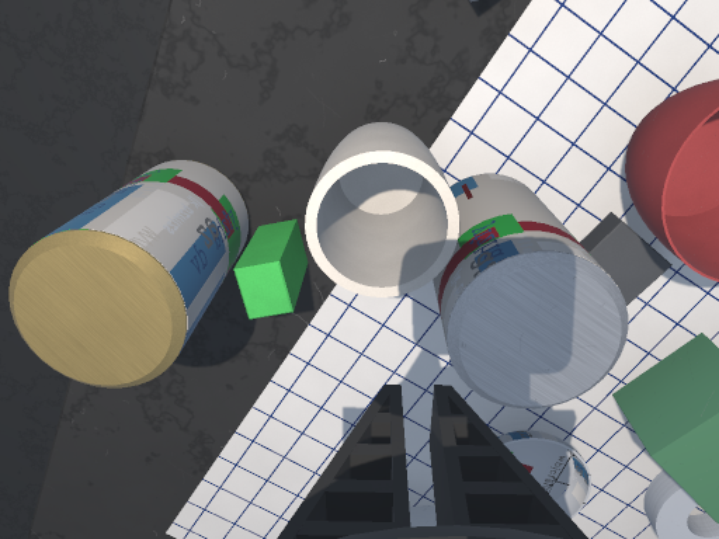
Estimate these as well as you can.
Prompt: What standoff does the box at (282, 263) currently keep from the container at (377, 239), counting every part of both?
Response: 2 centimeters

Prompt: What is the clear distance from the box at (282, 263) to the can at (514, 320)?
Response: 7 centimeters

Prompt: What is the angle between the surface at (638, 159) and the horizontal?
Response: 81 deg

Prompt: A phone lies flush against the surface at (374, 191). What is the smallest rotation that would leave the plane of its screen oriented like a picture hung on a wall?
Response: 90 deg

